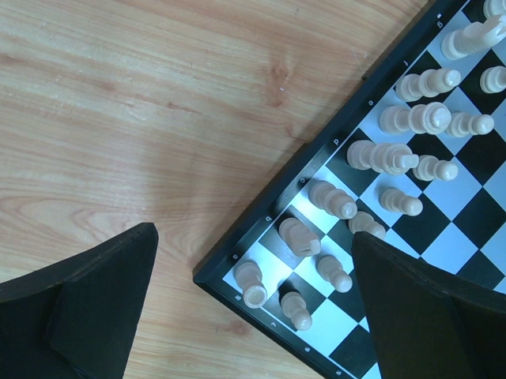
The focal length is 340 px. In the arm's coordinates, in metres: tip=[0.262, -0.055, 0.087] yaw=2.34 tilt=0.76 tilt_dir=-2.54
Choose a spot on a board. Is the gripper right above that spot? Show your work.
Board: pixel (496, 232)
Going straight down, the gripper lands at: (236, 206)
Gap right in the picture ~ 0.181 m
Gap up in the picture ~ -0.017 m
Picture right, in the arm's axes = (cos(yaw), sin(yaw)) = (cos(2.34), sin(2.34)) = (-0.696, 0.718)
Picture up, in the arm's axes = (-sin(yaw), cos(yaw)) = (-0.718, -0.696)
Move = gap right * picture right + gap up * picture up = 0.181 * (-0.696, 0.718) + (-0.017) * (-0.718, -0.696) = (-0.114, 0.142) m
Target = tip + move = (0.262, -0.055) + (-0.114, 0.142) = (0.148, 0.087) m
Length of the move = sqrt((-0.114)**2 + 0.142**2) = 0.182 m
Lined up (within 0.02 m)? 0.182 >= 0.02, so no
